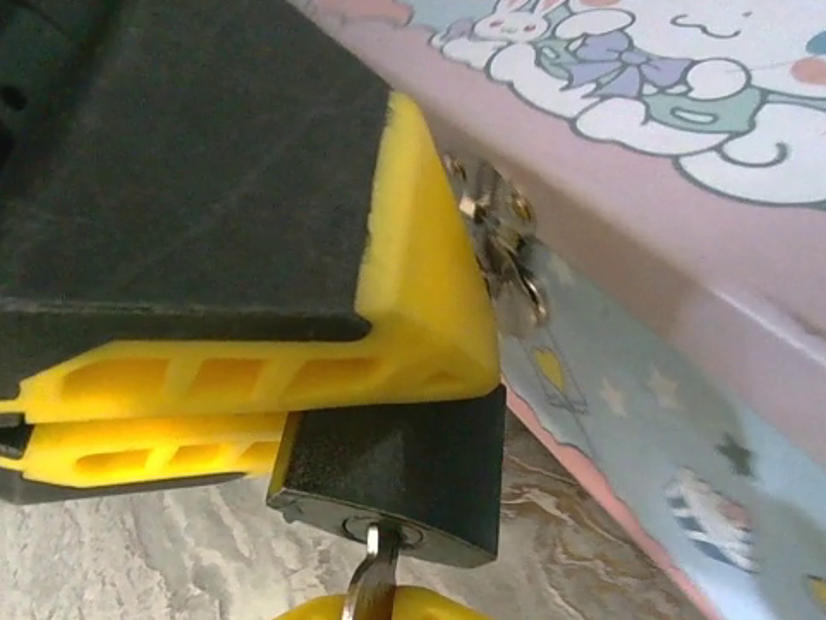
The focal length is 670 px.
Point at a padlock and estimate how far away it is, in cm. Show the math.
Position in the image: (390, 469)
Opposite edges: (277, 466), (500, 478)
Span in the image = √((500 - 277)² + (478 - 466)²) = 223 px
Real span ≈ 3.1 cm
Distance = focal length · real span / span in the image = 670 · 3.1 / 223 = 9.3 cm
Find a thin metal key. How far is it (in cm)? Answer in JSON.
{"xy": [368, 588], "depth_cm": 8.2}
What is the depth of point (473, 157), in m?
0.112
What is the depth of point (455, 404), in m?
0.091
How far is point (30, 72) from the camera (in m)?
0.064
